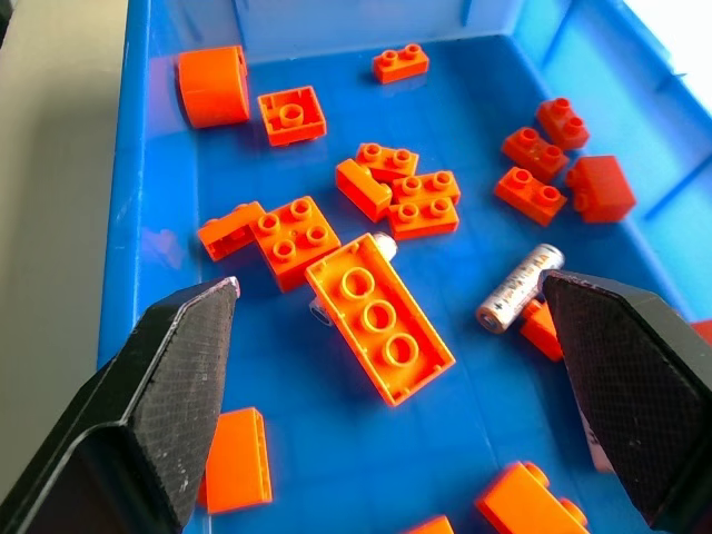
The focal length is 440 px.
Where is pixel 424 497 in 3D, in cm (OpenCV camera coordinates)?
(2.5, 7.9, 14.9)

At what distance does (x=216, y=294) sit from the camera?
89 mm

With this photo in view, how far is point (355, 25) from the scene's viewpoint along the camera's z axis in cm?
26.1

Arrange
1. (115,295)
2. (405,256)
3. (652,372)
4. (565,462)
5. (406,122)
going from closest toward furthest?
1. (652,372)
2. (115,295)
3. (565,462)
4. (405,256)
5. (406,122)

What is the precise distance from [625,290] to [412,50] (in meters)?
0.230

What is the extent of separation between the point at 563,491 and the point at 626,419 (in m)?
0.100

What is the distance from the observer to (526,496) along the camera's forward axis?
13.6cm

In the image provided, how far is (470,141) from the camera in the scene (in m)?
0.236

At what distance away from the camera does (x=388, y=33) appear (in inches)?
10.60

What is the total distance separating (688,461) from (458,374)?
0.114 m

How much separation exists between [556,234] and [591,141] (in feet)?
0.198

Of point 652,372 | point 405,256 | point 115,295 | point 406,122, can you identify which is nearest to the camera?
point 652,372

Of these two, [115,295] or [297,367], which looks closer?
[115,295]

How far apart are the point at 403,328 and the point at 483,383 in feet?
0.126

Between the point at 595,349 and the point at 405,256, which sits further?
the point at 405,256

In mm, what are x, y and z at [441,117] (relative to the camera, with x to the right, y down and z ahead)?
(50, -82, 245)

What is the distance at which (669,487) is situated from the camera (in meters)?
0.062

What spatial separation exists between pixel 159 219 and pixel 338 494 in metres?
0.116

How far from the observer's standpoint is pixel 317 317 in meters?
0.182

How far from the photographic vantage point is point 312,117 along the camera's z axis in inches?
9.21

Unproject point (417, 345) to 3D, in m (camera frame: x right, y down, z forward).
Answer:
(0.025, 0.030, 0.165)

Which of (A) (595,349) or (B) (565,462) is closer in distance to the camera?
(A) (595,349)

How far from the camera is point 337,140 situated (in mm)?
234
